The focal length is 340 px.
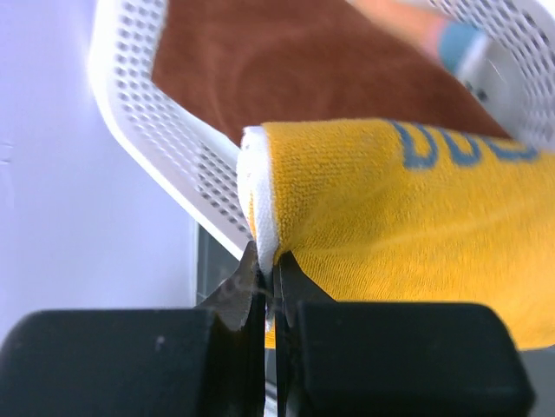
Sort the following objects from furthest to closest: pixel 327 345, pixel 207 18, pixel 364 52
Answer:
pixel 207 18, pixel 364 52, pixel 327 345

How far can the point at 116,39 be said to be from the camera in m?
0.315

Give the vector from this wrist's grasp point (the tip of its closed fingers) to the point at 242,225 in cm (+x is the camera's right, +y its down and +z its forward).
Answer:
(-2.9, -0.5, 15.6)

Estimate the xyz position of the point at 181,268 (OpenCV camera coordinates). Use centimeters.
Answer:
(-14.4, 8.6, 50.6)

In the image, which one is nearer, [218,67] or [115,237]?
[218,67]

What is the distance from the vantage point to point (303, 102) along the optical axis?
275 millimetres

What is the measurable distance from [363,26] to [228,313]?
0.239 metres

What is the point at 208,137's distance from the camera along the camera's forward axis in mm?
355

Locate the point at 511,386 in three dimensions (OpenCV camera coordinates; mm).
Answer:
(20, 15, 30)

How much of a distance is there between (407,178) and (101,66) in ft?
1.007

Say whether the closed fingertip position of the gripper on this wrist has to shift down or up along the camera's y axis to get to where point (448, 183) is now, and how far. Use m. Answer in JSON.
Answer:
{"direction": "up", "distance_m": 0.030}

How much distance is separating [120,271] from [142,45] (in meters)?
0.261

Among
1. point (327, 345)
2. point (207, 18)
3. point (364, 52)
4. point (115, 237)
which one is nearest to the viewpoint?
point (327, 345)

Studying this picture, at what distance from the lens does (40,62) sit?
29.0cm

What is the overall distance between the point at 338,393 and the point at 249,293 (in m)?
0.062

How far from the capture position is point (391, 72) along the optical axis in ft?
0.777

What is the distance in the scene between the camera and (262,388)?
7.2cm

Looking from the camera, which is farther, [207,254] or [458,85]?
[207,254]

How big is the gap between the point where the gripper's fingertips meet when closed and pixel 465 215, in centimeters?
9.0

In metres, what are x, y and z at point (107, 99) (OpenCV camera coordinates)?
(-0.166, -0.107, 0.327)

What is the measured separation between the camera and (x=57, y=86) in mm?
305

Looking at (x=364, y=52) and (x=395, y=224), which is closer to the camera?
(x=395, y=224)

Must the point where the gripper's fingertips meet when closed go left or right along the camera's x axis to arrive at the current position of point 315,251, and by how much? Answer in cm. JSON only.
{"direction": "right", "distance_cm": 1.8}

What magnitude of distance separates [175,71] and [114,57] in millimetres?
57

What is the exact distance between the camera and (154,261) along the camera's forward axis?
46.2 centimetres

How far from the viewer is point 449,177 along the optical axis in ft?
0.487

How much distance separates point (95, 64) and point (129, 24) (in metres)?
0.049
